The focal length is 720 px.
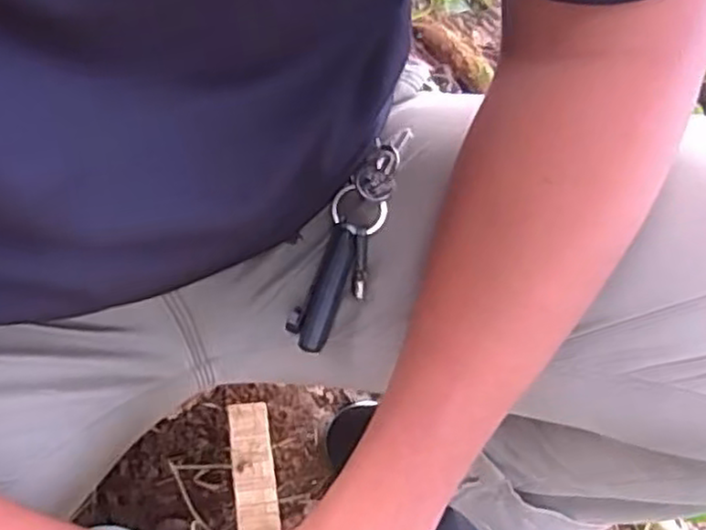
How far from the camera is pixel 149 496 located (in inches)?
24.58

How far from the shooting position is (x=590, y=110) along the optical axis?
0.282 metres

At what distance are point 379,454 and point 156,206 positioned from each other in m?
0.147

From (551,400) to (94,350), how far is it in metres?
0.245

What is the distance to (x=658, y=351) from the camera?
34.1 cm

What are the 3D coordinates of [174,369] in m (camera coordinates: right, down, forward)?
(-0.100, 0.059, 0.401)

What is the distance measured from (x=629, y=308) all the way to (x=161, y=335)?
0.241 meters

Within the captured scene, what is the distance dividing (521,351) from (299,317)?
0.133 metres

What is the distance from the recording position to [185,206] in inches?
11.37

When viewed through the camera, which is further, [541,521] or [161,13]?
[541,521]

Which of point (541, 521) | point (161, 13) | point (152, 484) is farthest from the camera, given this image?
point (152, 484)

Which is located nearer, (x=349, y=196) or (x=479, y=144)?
(x=479, y=144)

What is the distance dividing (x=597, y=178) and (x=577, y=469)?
0.215 metres

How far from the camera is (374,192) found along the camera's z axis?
390 mm

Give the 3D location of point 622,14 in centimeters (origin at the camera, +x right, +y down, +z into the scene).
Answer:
(10.0, -9.3, 26.7)

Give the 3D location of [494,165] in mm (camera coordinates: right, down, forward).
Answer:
(60, -42, 303)

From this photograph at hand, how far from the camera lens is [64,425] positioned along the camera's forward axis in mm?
366

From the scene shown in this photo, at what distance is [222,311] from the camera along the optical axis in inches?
15.60

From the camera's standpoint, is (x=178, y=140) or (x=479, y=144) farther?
(x=479, y=144)

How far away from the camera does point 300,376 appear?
42.3cm

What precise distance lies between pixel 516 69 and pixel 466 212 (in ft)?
0.207

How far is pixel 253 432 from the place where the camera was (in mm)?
646

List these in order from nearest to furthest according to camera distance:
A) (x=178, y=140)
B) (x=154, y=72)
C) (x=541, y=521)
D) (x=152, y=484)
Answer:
(x=154, y=72) → (x=178, y=140) → (x=541, y=521) → (x=152, y=484)
